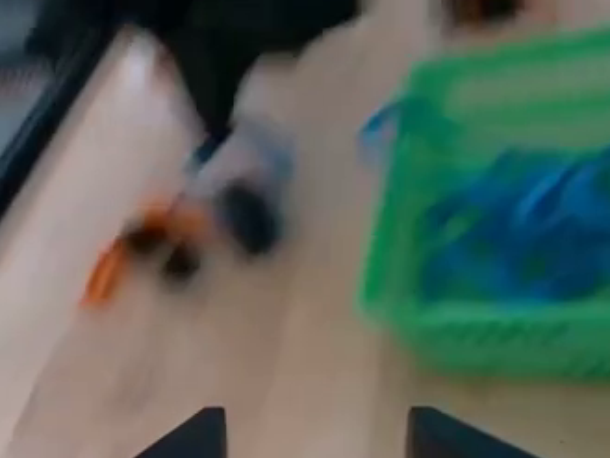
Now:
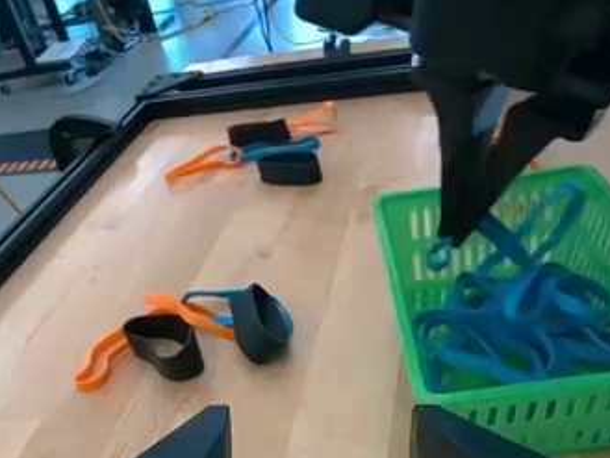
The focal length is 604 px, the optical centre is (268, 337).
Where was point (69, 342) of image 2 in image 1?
[73, 262]
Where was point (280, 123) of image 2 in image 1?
out of view
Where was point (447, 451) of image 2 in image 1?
on the gripper
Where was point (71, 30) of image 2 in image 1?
out of view
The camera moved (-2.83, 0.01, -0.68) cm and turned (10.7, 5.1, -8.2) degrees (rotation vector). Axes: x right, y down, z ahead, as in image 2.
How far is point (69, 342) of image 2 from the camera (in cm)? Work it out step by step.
Match in image 1: (73, 262)
Lens distortion: small
Without the rotation = (73, 262) rotated by (-10.7, -5.1, 8.2) degrees = (19, 343)
Parallax in x = 19 - 69 = -50 px
Pixels from centre = 19 - 268 = -249 px
Depth = (focal length * move right - pixels from centre * move ahead) / parallax = (604 * (-2.83) - (-249) * (-0.68)) / (-50) = (-1709.32 - 169.32) / (-50) = -1878.64 / (-50) = 37.6 cm
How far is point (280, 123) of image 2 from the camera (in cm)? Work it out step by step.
Match in image 1: out of view, so can't triangulate
Depth ≈ 52.5 cm
